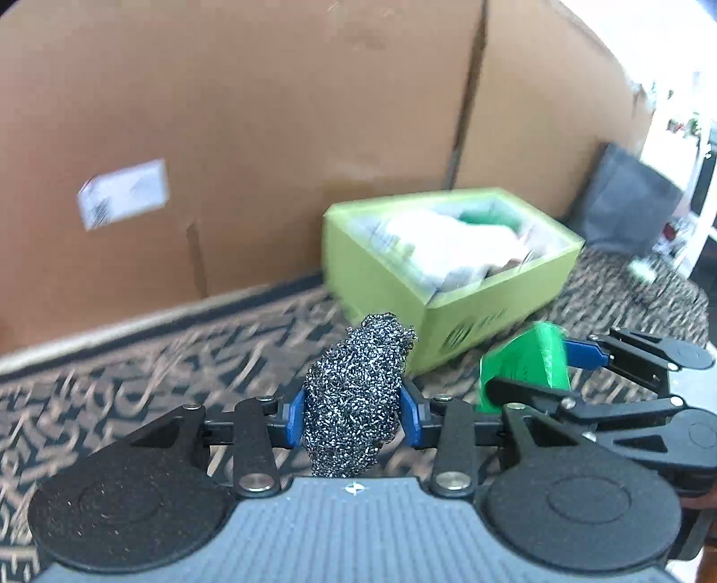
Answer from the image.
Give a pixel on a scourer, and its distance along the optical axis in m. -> <356, 396>, 0.124 m
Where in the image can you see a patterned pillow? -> Not in view.
